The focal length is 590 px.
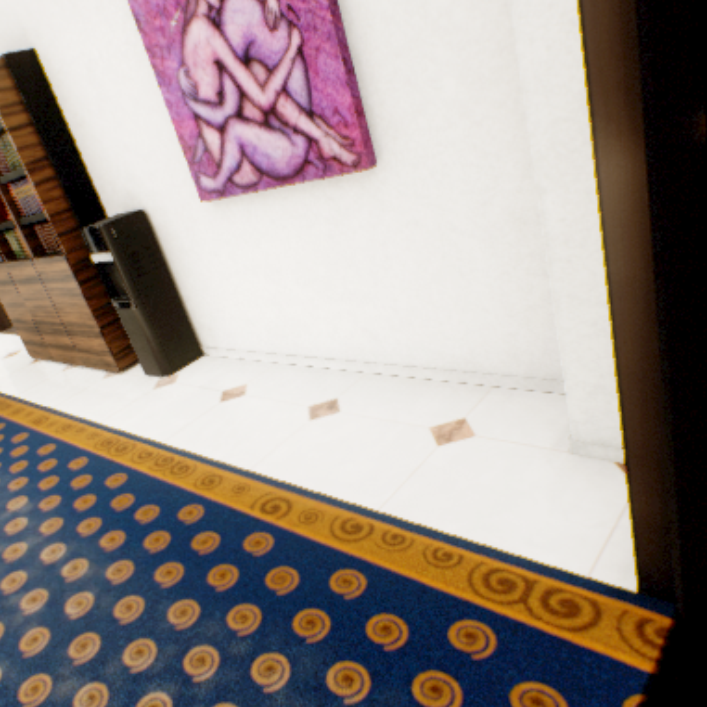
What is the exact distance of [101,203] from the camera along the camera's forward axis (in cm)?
418

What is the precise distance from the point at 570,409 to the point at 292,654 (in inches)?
48.6

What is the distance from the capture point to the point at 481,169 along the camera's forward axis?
2.35 meters

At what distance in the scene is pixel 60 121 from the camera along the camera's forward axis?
393 cm

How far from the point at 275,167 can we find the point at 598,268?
1684 millimetres

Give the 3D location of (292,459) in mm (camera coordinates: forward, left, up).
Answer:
(2671, 285, -485)

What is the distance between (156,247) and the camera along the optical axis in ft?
13.0

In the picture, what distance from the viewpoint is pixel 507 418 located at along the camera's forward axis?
2529mm

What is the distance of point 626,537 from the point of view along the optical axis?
1801 mm

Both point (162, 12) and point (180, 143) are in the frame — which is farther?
point (180, 143)

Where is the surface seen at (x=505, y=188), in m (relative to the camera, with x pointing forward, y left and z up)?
(2.33, -0.57, 0.62)

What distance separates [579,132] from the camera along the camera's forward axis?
1.70 metres

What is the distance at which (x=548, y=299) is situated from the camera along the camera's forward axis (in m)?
2.44

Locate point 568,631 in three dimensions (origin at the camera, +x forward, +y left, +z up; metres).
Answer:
(1.55, -0.55, -0.72)

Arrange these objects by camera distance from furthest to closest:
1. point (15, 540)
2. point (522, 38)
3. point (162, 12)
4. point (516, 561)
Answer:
point (162, 12) → point (15, 540) → point (516, 561) → point (522, 38)

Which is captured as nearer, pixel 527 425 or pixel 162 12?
pixel 527 425

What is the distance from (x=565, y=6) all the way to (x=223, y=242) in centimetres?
238

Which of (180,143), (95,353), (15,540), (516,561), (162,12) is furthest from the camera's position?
(95,353)

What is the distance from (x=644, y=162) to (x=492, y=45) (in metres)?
1.23

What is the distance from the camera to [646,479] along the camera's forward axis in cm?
145

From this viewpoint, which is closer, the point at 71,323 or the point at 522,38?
the point at 522,38

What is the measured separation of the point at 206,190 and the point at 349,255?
975 mm

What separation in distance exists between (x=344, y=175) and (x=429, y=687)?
211cm
